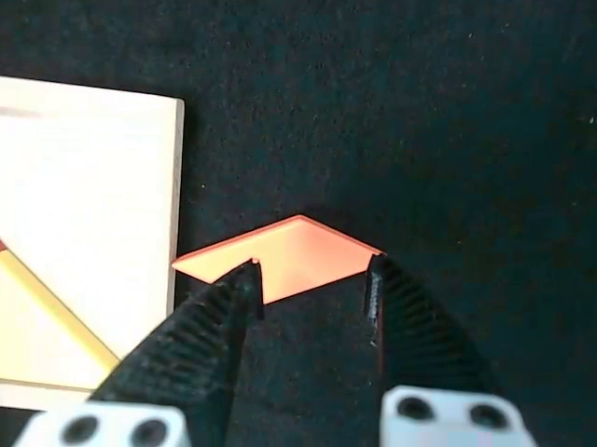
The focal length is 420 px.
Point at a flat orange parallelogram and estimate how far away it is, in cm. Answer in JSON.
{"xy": [290, 244], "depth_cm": 14.5}
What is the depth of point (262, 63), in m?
0.14
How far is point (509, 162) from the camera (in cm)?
14.5
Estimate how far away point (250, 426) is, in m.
0.17
